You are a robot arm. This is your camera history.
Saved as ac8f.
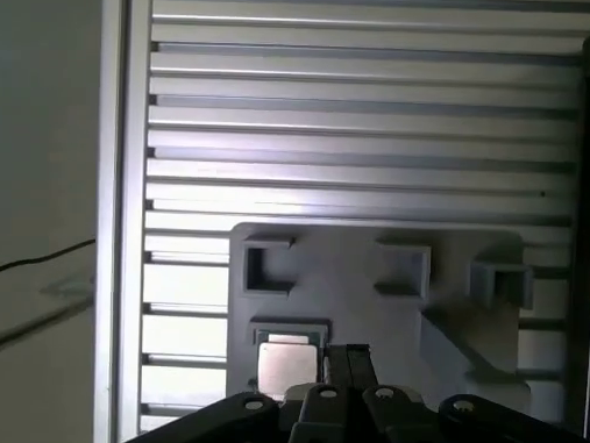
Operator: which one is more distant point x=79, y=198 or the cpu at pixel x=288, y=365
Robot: The more distant is point x=79, y=198.
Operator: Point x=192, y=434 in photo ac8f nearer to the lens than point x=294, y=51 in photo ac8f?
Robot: yes
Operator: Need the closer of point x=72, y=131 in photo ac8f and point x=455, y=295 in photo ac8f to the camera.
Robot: That would be point x=455, y=295 in photo ac8f.
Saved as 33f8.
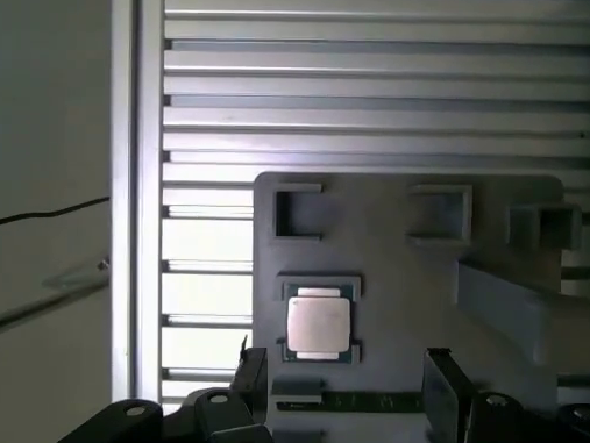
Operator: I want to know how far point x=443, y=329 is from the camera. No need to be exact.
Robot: About 32 cm.
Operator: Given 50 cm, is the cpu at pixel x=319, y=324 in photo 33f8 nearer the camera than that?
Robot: yes
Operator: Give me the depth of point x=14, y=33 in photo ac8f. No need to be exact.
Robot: 120 cm from the camera.
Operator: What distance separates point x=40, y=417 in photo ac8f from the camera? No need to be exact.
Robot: Estimated at 124 cm.
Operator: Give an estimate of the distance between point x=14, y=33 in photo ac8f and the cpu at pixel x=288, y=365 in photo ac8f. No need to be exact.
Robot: Around 127 cm, point to point.
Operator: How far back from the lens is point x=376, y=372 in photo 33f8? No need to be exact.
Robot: It's about 32 cm away.
